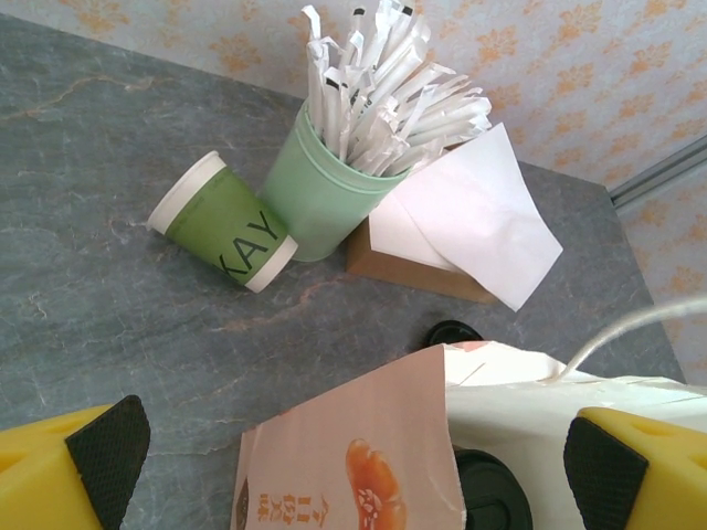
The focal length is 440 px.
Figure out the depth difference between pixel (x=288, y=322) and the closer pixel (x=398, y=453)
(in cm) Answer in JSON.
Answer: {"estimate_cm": 26.2}
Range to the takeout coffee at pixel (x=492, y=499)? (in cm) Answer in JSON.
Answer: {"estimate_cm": 30.5}
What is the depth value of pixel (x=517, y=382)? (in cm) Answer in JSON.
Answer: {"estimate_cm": 18.3}
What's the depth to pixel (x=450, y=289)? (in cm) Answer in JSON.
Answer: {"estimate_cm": 52.1}
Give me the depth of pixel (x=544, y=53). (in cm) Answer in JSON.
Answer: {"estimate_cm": 54.5}
